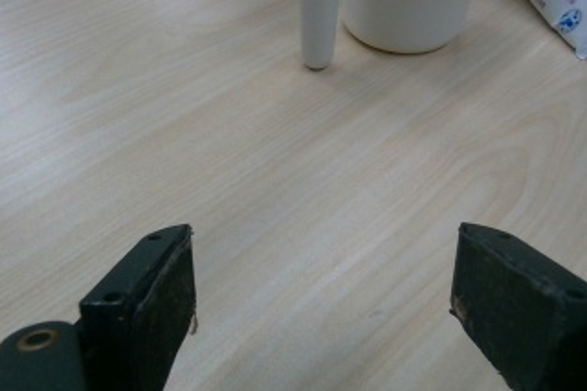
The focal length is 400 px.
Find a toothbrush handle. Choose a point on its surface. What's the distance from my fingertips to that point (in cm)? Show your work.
Where the fingertips would meet: pixel (329, 243), depth ~ 11.2 cm
Toothbrush handle: pixel (318, 32), depth ~ 19.4 cm
Ahead = object depth - fingertip depth = 19.4 - 11.2 = 8.2 cm
Right of the fingertips ~ 0.2 cm
Down from the fingertips ~ -9.8 cm
Distance = sqrt(ahead**2 + right**2 + down**2) = sqrt(8.2**2 + 0.2**2 + (-9.8)**2) = 12.8 cm
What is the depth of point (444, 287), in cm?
14.1
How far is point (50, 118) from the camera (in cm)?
19.4
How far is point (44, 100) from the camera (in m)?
0.20
